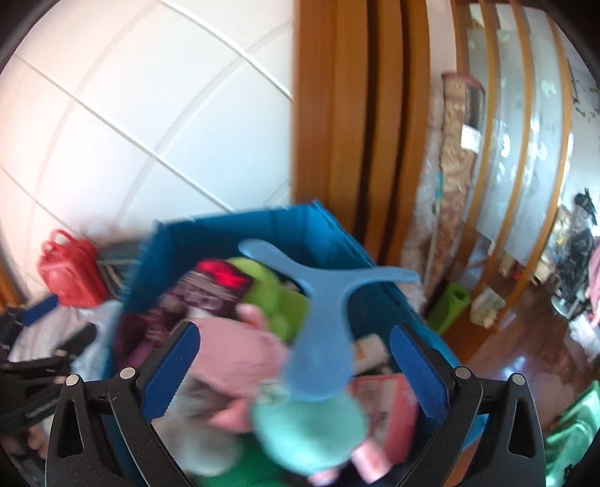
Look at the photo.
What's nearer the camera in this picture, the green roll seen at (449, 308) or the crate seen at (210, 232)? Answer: the crate
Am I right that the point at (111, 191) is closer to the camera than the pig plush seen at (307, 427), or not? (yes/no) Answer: no
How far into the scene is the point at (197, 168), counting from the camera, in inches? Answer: approximately 25.9 in
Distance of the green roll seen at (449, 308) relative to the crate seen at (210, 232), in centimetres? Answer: approximately 114.4 cm
